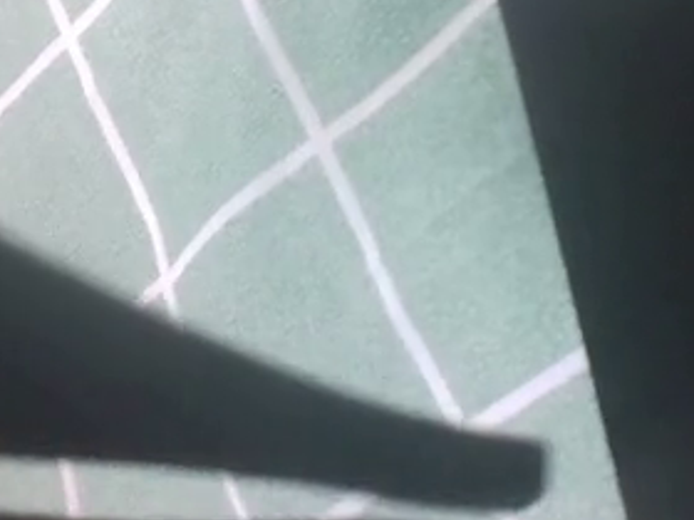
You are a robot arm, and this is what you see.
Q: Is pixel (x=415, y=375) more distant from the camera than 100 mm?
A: Yes.
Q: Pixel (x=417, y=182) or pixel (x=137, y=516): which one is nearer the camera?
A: Pixel (x=417, y=182).
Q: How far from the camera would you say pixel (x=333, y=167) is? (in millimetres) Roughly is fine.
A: 219 mm.
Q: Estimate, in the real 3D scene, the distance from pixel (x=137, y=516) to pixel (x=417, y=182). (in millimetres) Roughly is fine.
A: 82 mm.
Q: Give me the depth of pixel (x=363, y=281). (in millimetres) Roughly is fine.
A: 218 mm.
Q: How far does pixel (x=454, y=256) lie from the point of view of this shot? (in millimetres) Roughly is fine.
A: 208 mm.
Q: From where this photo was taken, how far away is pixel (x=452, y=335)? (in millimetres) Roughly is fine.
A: 209 mm.
